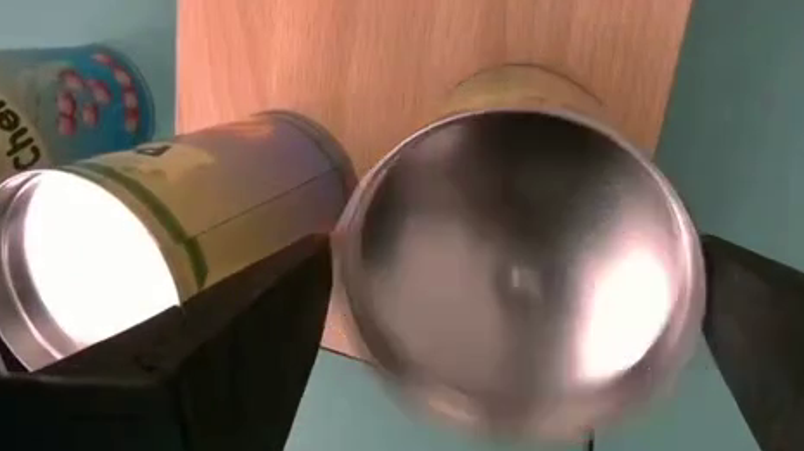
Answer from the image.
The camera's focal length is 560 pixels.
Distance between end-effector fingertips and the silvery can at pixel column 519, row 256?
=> 0.7 cm.
